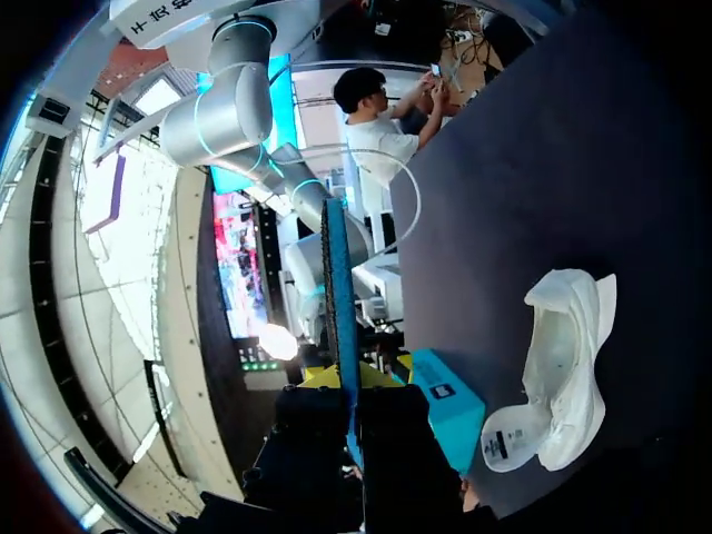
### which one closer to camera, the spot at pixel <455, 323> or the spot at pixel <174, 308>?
The spot at pixel <455, 323>

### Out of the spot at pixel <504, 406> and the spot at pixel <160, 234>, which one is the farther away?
The spot at pixel <160, 234>

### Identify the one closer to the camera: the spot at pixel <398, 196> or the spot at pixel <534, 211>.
The spot at pixel <534, 211>

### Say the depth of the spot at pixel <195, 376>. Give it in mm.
4153 millimetres

